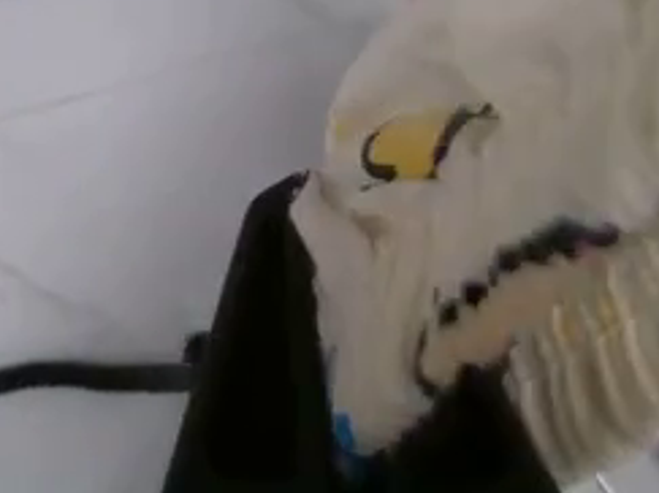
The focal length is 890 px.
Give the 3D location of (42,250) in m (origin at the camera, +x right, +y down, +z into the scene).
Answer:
(-0.241, 0.004, 0.717)

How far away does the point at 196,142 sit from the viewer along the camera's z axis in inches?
29.66

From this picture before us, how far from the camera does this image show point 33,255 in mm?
715

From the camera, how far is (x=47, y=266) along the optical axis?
71.5 cm

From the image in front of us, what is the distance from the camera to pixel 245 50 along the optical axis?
77.6cm

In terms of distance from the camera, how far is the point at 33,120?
741 mm

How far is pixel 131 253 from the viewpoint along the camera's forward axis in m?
0.73

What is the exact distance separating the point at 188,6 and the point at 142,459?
39.5 centimetres

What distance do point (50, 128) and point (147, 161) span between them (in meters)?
0.09

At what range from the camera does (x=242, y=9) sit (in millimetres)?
784

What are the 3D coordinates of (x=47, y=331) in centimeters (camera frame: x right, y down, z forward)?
(-23.1, 7.0, 70.3)

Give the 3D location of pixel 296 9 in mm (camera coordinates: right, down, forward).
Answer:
(-31, -213, 790)

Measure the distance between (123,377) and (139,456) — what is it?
0.06 metres

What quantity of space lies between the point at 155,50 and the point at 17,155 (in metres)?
0.15

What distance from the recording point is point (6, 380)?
688mm

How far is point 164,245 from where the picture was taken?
731 mm
